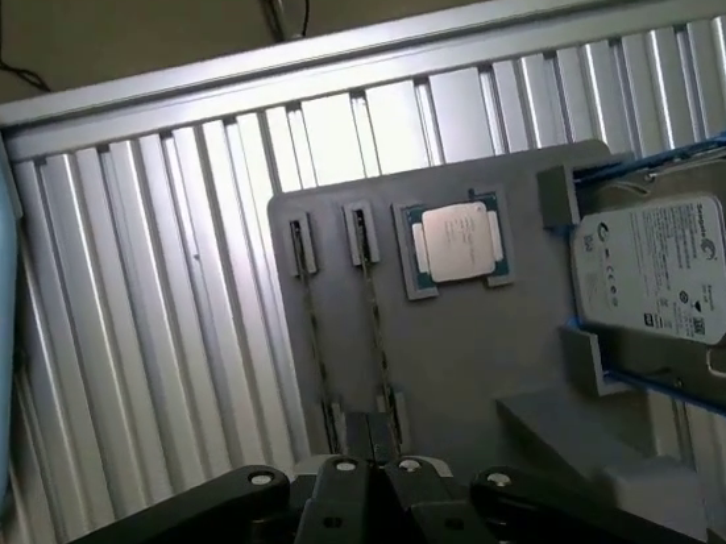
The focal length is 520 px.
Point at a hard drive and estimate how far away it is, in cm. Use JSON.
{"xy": [659, 245], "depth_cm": 22.3}
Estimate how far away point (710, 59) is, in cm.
31.3
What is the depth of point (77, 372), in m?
0.322
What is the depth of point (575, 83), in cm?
31.3
